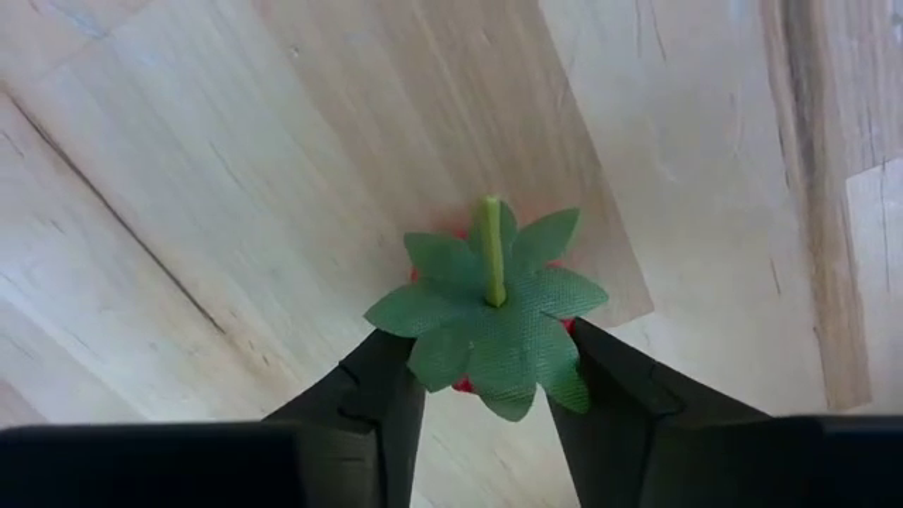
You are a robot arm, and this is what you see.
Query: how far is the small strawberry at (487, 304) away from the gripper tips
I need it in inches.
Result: About 1.0in.
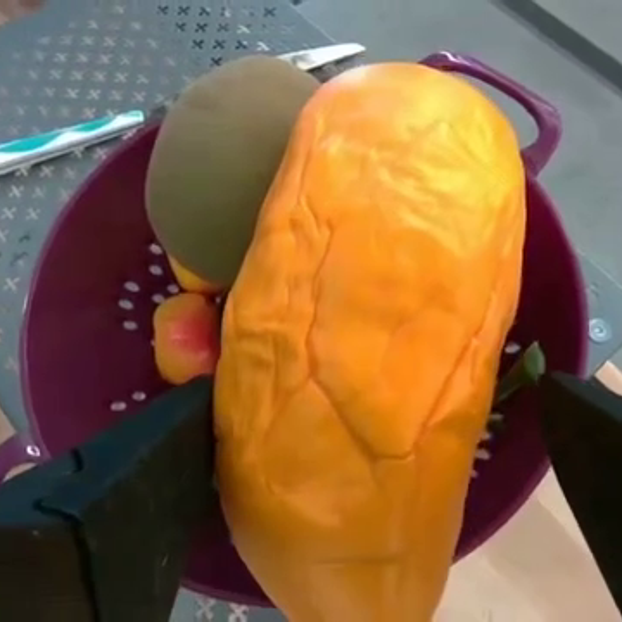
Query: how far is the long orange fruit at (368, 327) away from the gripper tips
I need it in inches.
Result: About 1.1in.
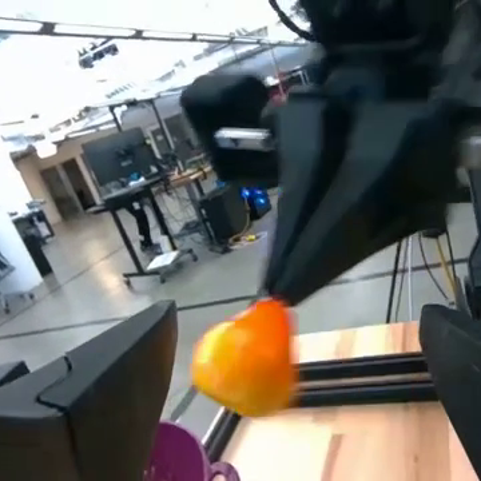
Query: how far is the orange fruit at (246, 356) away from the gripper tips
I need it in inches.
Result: About 0.9in.
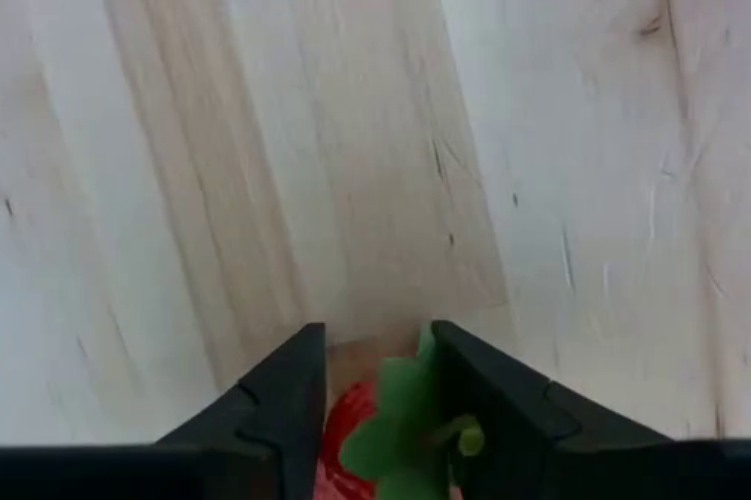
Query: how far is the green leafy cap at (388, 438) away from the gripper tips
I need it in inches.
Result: About 0.9in.
